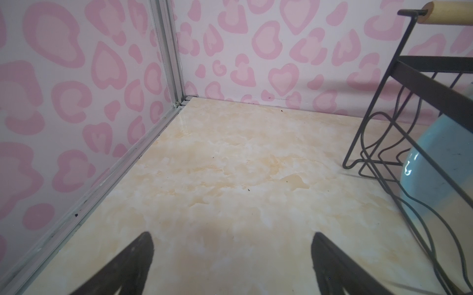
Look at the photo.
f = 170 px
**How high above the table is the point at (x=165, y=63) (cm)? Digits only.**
7.7

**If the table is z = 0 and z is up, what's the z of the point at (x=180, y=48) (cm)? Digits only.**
10.3

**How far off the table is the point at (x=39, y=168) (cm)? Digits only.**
3.6

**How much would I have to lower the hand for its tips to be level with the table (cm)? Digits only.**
10.6

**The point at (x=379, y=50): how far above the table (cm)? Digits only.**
12.4

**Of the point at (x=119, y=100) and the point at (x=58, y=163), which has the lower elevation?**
point at (x=58, y=163)

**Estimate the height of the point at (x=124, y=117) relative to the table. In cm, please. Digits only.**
2.2

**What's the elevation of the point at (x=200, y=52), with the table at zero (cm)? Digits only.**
9.8

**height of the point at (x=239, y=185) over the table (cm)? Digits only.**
0.0

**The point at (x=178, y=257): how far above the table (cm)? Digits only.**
0.0

